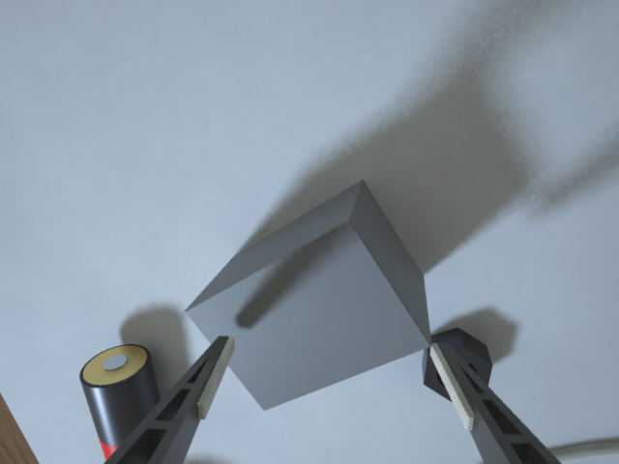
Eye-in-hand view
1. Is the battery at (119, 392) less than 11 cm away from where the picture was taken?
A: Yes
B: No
B
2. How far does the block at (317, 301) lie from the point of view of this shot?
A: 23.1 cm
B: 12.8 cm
B
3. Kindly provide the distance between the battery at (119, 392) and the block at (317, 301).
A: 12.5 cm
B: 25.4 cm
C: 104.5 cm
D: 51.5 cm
A
